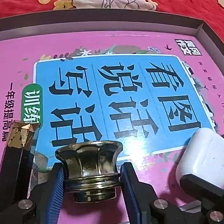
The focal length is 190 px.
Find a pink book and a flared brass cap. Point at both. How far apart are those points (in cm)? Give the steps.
Pink book: at (10, 76), depth ~ 17.5 cm
Flared brass cap: at (90, 156), depth ~ 10.8 cm
Offset across the image ~ 10.5 cm
Depth offset = 17.5 - 10.8 = 6.7 cm
Distance = sqrt(offset across the image**2 + depth offset**2) = sqrt(10.5**2 + 6.7**2) = 12.5 cm
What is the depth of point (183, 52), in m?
0.213
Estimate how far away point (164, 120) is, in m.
0.161
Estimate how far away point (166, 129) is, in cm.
15.7
